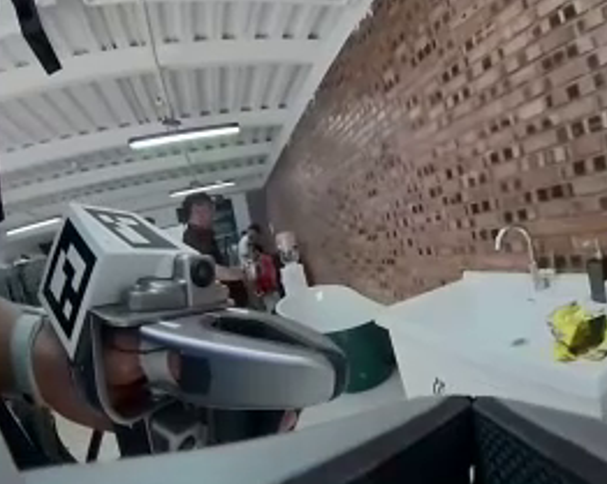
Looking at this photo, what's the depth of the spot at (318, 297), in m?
3.541
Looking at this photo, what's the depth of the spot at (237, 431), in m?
0.214
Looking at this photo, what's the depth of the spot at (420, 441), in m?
0.084
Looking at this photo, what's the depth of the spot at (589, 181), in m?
0.774
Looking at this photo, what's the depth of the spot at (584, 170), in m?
0.782
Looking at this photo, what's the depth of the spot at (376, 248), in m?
2.539
